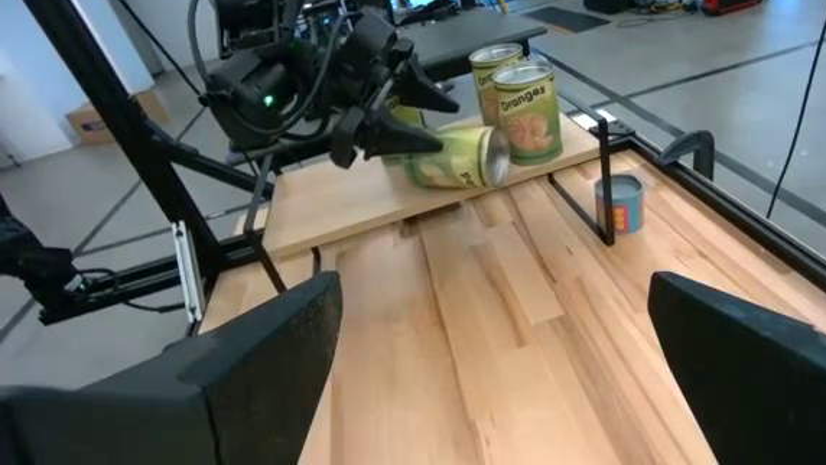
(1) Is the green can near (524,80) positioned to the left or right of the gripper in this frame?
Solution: To center on the green can near (524,80), the arm must translate right.
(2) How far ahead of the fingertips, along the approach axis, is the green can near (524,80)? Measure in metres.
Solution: The approach-axis offset between the TCP and the green can near (524,80) is 0.411 metres.
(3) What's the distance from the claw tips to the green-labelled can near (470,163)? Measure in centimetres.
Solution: Distance from the claw tips to the green-labelled can near (470,163) is estimated at 38.3 centimetres.
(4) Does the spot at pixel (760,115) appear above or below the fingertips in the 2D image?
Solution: The spot at pixel (760,115) appears above the fingertips in the 2D image.
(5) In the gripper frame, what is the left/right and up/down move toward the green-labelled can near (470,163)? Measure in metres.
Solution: The alignment correction needed for the green-labelled can near (470,163) in gripper coordinates is 0.001 metres to the right and 0.071 metres down.
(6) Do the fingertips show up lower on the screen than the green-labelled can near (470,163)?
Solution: Yes.
